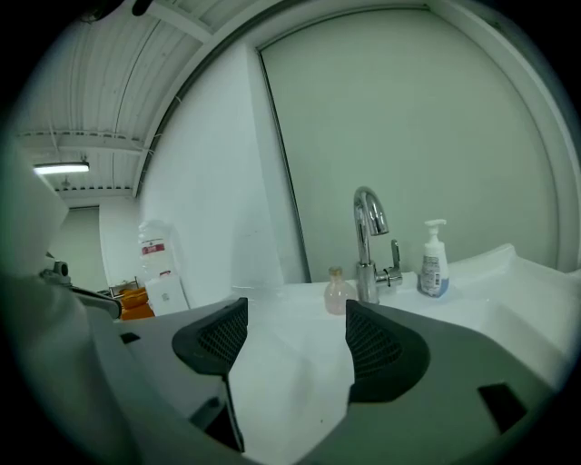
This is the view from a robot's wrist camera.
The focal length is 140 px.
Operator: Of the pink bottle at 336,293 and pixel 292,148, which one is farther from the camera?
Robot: pixel 292,148
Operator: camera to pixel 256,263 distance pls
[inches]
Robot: 20 in
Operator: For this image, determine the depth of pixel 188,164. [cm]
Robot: 74 cm
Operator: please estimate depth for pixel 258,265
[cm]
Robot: 50 cm
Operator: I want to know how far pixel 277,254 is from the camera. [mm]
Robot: 455 mm
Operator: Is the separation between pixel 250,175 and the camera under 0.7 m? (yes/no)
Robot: yes
